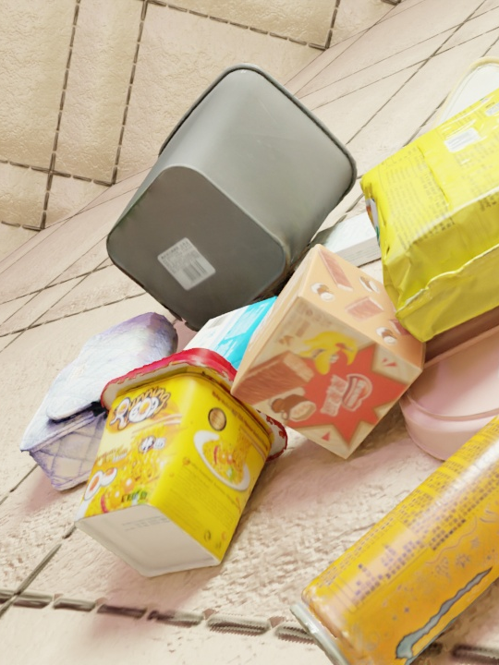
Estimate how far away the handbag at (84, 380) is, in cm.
84.1
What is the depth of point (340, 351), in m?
0.537
